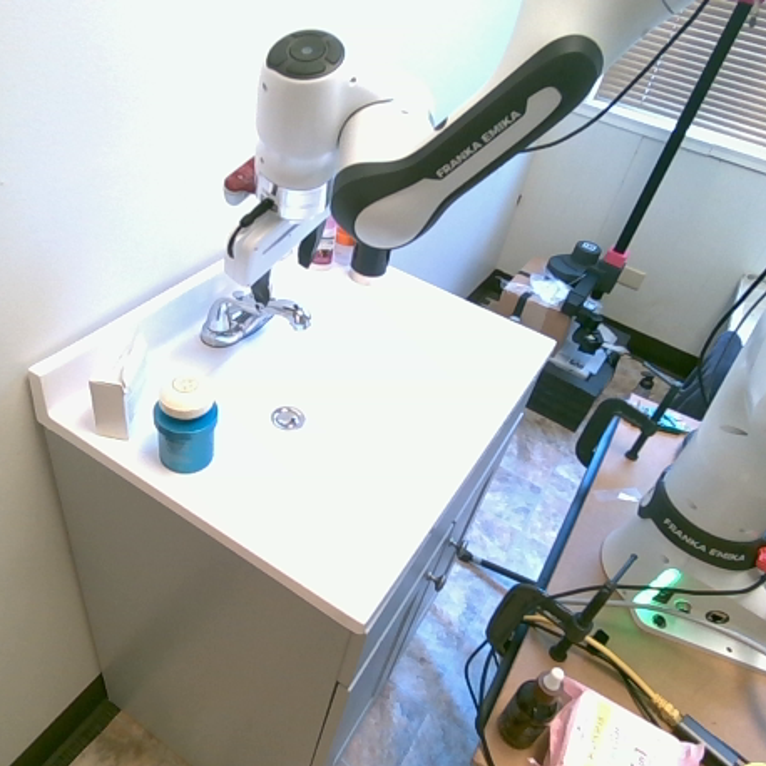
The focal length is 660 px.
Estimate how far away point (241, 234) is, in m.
0.706
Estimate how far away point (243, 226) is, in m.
0.697
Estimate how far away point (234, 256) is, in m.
0.732
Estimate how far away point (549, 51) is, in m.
0.492
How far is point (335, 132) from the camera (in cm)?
63.5
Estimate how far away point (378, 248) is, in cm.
63.2
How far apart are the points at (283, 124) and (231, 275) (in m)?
0.195
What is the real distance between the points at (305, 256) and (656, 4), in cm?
50.5
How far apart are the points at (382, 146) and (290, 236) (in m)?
0.206
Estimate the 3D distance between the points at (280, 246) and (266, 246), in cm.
2.8
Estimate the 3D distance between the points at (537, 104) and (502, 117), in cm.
2.8
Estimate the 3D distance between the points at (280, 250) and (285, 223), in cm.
4.4
